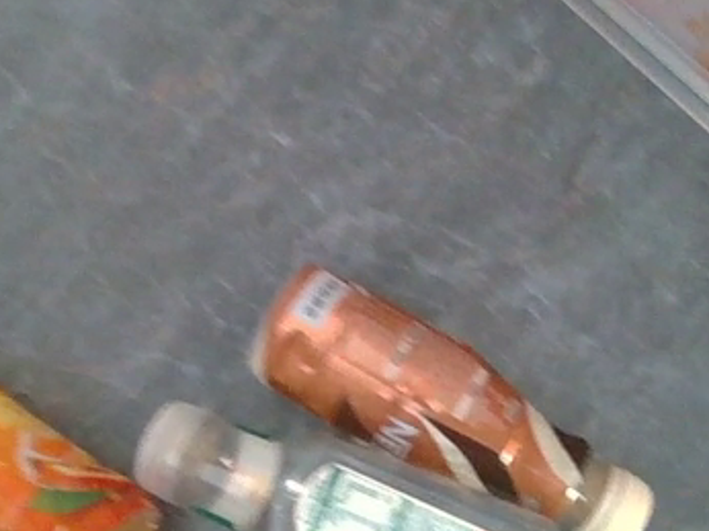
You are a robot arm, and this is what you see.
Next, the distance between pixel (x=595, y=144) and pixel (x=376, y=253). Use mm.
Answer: 122 mm.
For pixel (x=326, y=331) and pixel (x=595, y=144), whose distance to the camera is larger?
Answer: Pixel (x=595, y=144).
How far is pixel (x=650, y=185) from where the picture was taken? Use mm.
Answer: 392 mm.
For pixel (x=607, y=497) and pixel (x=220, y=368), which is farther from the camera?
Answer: Pixel (x=220, y=368).
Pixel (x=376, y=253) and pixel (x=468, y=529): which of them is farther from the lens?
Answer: Pixel (x=376, y=253).
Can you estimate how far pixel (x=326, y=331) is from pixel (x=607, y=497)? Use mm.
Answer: 123 mm.
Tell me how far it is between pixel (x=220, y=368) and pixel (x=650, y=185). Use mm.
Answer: 223 mm.
